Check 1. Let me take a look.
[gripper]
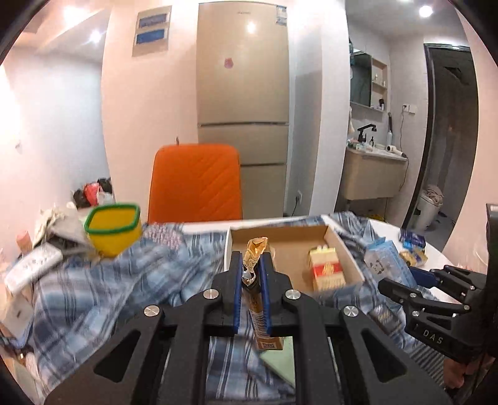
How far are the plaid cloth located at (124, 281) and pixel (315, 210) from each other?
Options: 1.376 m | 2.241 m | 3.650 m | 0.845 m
1.376 m
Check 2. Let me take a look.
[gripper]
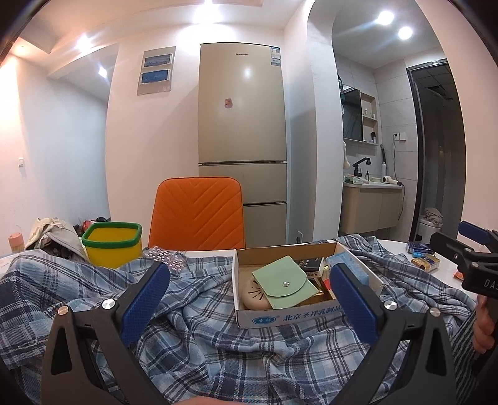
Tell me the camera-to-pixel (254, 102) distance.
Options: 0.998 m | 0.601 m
0.998 m
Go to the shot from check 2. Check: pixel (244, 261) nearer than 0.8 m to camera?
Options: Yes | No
Yes
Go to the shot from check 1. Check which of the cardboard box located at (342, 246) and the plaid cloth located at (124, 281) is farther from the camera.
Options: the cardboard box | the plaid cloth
the cardboard box
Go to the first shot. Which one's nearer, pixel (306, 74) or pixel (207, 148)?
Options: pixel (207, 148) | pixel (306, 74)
pixel (207, 148)
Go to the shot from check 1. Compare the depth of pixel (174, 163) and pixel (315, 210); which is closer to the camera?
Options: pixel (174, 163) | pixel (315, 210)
pixel (174, 163)
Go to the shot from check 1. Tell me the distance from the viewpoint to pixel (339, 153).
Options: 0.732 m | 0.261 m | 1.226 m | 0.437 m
1.226 m
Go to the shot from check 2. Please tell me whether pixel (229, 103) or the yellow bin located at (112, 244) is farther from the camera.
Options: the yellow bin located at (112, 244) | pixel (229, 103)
pixel (229, 103)
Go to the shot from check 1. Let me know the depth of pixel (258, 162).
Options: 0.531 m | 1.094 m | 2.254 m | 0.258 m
1.094 m
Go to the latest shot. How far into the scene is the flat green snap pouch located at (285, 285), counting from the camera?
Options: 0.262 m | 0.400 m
0.262 m
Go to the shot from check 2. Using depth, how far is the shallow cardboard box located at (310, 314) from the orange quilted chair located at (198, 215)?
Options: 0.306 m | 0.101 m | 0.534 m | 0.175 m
0.534 m
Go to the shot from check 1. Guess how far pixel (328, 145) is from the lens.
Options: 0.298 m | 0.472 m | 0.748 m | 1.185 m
1.185 m
